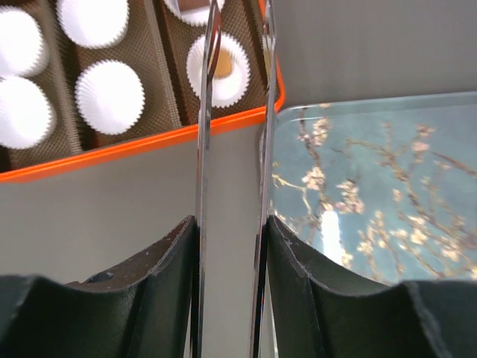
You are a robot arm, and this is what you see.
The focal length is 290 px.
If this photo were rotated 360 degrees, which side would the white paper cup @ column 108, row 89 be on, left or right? left
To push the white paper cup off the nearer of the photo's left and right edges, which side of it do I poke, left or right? right
